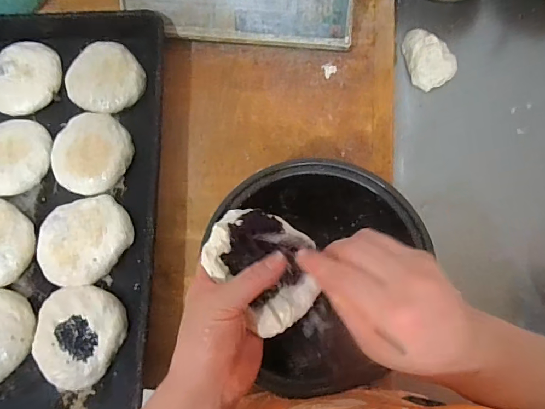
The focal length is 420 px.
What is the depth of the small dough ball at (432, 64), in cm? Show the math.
Opposite edges: (417, 28), (438, 88)
True size ≈ 10.2 cm
Size in pixels = √((438 - 417)² + (88 - 28)²) = 64 px
Depth = focal length · true size / size in pixels = 420 · 10.2 / 64 = 66.9 cm
